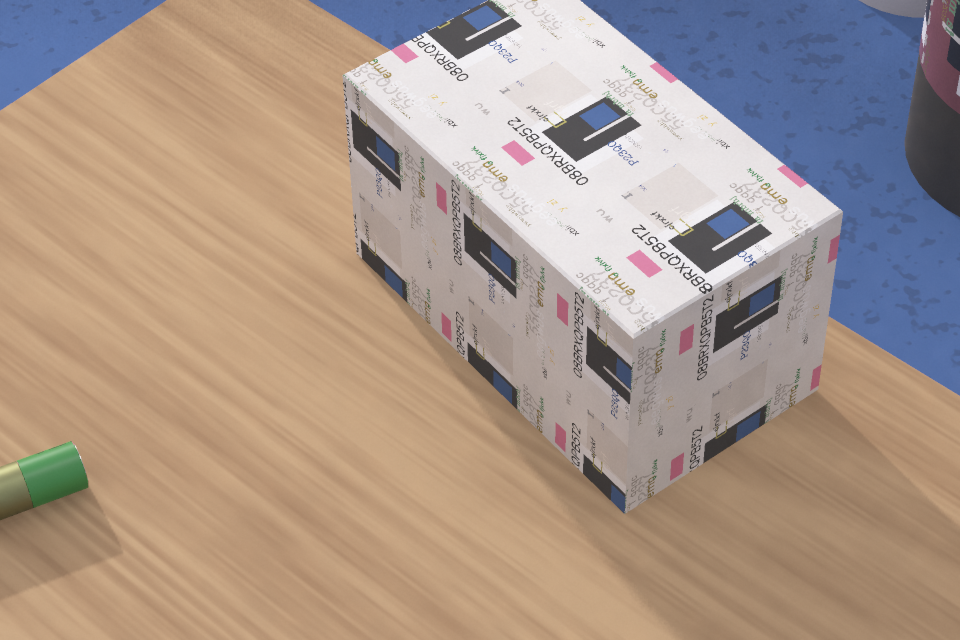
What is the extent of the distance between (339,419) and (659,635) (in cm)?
11.9

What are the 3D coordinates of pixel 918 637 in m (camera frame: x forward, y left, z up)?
(0.638, -0.119, -0.086)

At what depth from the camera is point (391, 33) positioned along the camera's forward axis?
80.8 cm

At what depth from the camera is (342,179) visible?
0.760 meters

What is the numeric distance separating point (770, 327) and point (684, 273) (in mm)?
42

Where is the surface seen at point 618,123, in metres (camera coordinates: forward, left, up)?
(0.664, -0.039, 0.055)

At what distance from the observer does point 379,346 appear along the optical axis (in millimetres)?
711

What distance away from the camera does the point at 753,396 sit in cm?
67.3

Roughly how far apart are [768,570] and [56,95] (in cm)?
29.7

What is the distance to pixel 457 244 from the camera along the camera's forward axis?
672 millimetres

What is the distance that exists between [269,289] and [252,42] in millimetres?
116

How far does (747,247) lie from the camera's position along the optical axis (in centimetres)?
63.1

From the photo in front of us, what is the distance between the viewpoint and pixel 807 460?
67.9 cm

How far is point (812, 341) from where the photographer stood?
0.675m

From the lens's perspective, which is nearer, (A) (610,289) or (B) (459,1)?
(A) (610,289)

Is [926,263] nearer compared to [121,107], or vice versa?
[926,263]

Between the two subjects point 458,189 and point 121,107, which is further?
point 121,107
